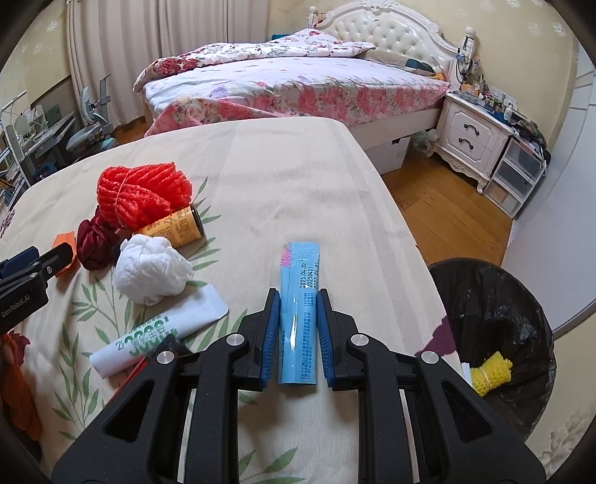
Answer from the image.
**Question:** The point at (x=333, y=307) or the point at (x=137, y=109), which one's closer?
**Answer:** the point at (x=333, y=307)

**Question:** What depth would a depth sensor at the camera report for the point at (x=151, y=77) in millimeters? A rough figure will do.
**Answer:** 830 mm

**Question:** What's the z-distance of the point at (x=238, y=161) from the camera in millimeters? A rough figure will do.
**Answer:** 219 mm

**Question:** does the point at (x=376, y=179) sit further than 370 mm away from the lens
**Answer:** no

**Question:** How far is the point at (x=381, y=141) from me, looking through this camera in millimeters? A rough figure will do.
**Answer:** 1040 mm

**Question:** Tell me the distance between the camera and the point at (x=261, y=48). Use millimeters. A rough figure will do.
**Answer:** 1019 mm

